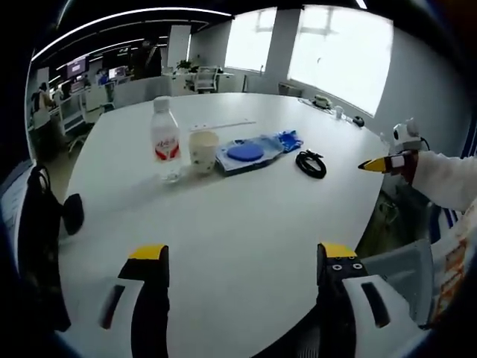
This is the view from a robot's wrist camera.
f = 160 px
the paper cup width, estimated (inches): 2.2
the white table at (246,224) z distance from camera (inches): 10.7
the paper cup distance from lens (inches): 12.2
